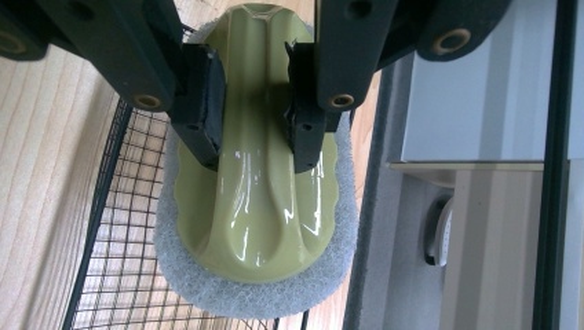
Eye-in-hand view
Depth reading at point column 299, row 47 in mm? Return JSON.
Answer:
{"result_mm": 81}
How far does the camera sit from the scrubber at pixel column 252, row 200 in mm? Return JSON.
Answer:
{"result_mm": 86}
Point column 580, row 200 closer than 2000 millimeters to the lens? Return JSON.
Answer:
{"result": true}
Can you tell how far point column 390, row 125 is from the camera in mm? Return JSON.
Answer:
{"result_mm": 1484}
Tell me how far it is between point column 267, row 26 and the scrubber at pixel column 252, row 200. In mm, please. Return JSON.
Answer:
{"result_mm": 55}
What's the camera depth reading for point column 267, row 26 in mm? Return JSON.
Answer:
{"result_mm": 95}
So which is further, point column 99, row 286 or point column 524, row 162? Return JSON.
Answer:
{"result": "point column 524, row 162"}
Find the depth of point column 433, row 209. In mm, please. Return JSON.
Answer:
{"result_mm": 1776}
